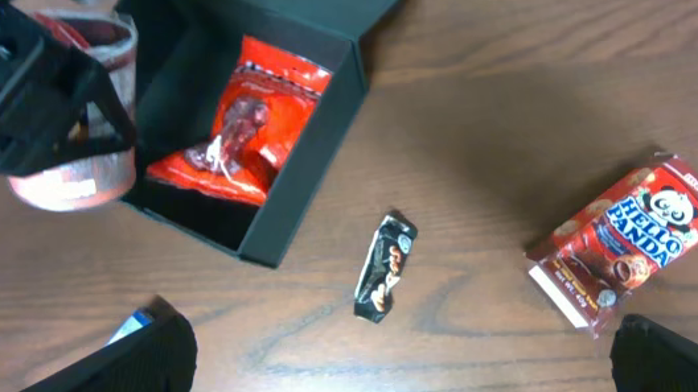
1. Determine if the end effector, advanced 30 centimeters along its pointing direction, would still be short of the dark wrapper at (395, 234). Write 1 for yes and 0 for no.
0
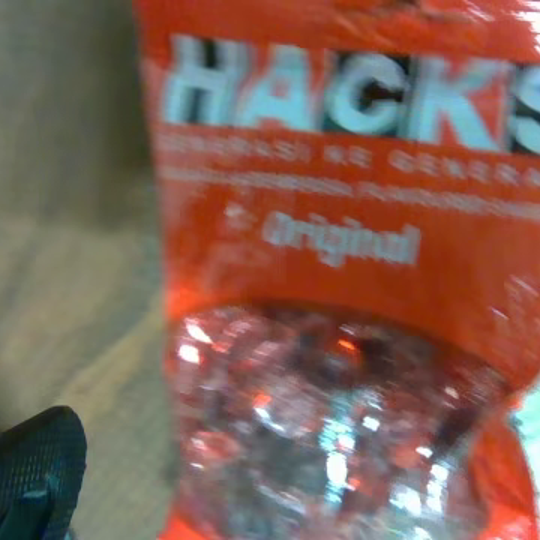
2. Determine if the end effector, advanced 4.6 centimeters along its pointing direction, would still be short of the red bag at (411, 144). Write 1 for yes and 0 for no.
0
